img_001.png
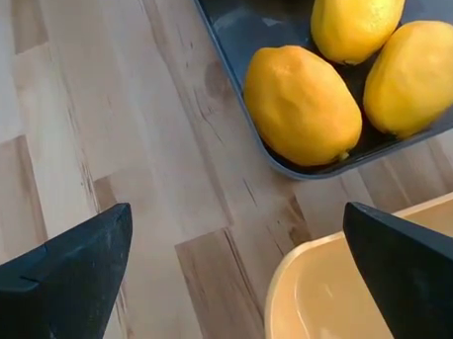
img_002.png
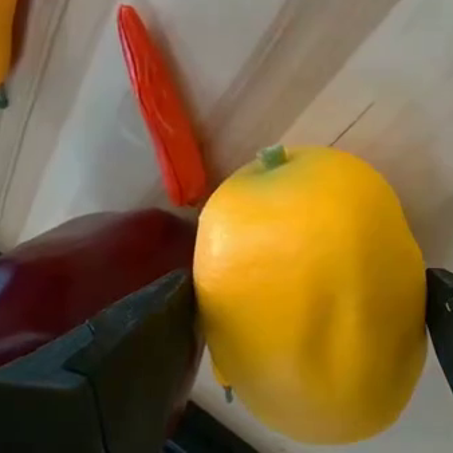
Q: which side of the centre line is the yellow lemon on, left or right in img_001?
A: Right
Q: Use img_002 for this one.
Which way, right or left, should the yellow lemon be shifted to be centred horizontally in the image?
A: Left
